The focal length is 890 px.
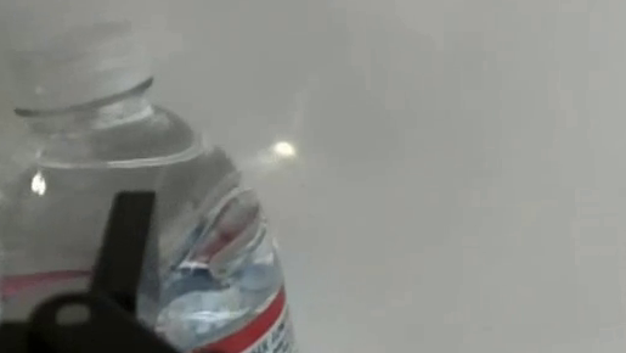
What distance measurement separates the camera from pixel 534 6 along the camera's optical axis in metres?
0.20

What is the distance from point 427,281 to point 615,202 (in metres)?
0.05

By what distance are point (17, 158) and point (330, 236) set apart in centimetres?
8.0

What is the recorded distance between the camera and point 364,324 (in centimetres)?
23.1

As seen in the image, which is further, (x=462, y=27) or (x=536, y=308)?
(x=536, y=308)

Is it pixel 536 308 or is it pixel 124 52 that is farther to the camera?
pixel 536 308

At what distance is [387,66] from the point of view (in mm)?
206

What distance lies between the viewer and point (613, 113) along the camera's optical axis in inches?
8.24

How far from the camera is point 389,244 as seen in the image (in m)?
0.22

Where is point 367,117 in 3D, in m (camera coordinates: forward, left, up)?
(0.211, -0.013, 0.014)

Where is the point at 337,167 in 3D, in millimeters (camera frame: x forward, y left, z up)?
(216, -6, 2)

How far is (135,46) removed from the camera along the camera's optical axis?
0.20m

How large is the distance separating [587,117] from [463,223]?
1.49 inches

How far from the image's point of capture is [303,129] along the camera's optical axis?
8.36 inches

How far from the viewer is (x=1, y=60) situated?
20.7 centimetres

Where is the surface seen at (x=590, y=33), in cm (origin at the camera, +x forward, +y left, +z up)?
(20.2, -6.1, 3.2)

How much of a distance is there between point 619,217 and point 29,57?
0.475ft

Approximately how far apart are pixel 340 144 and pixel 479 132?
0.03 metres

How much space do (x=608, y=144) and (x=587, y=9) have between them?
3.2cm

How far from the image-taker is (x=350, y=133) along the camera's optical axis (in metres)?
0.21
